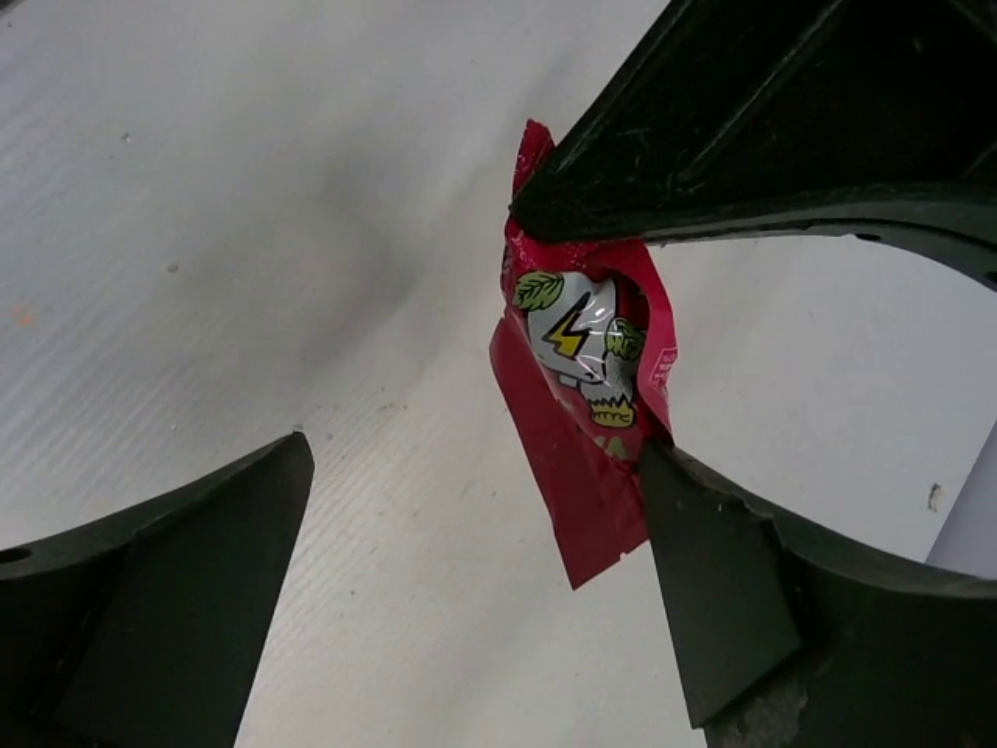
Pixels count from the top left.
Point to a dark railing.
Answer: Dark railing not visible
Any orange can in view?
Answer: No
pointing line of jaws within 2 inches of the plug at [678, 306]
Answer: Not in frame
